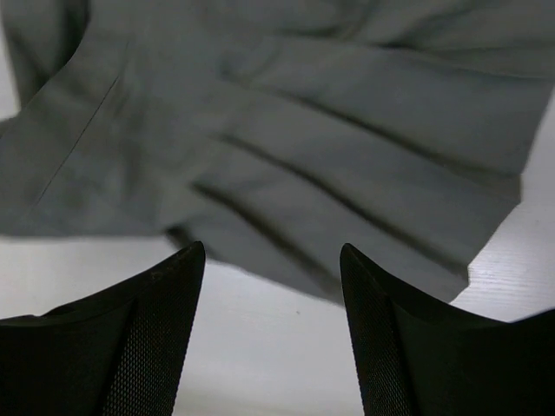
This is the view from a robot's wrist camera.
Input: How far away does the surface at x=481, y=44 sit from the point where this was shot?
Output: 25.3 cm or so.
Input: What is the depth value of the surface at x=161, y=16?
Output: About 31.0 cm.
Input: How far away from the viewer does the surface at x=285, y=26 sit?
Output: The surface at x=285, y=26 sits about 28.7 cm away.
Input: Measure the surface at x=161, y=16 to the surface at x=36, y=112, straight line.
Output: ~18.1 cm
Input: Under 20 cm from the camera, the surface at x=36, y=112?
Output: No
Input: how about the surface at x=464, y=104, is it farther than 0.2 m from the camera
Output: Yes
